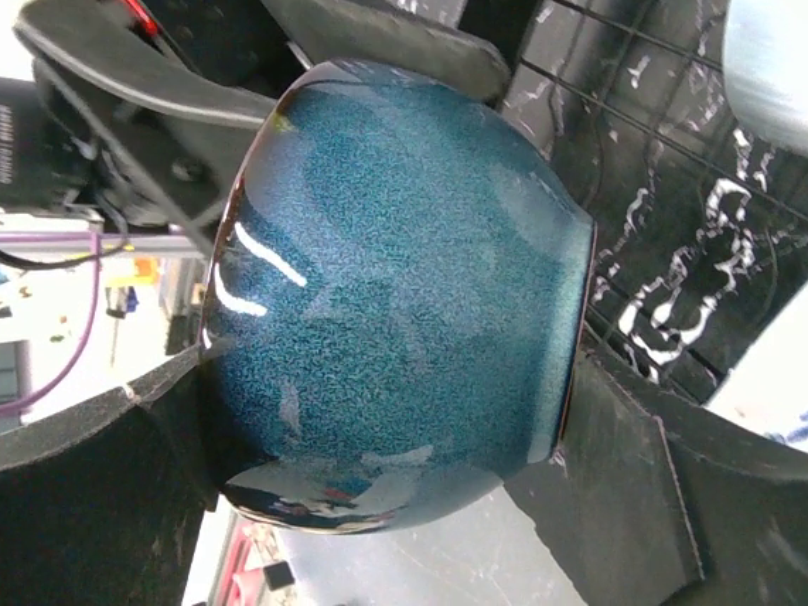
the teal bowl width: 7.1 cm
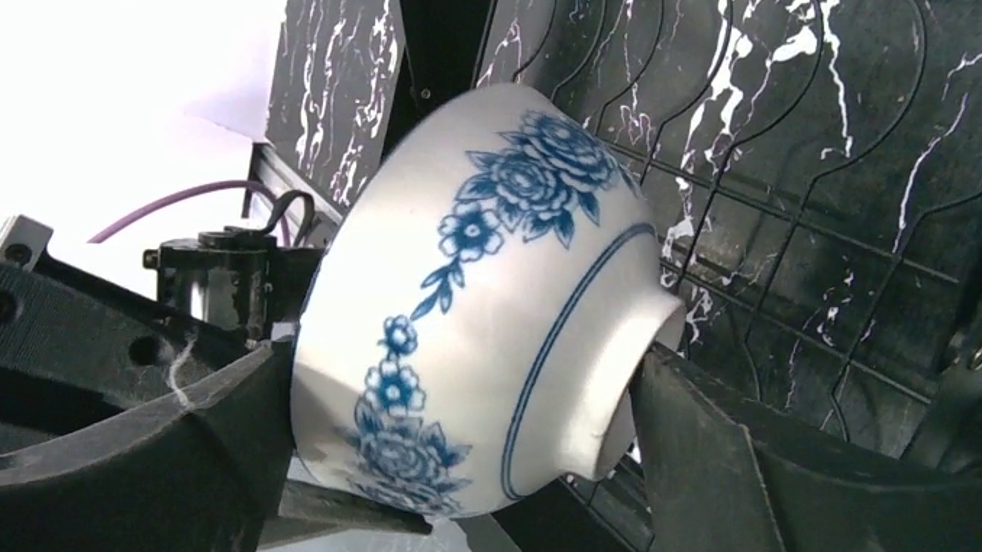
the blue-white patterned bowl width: 6.6 cm
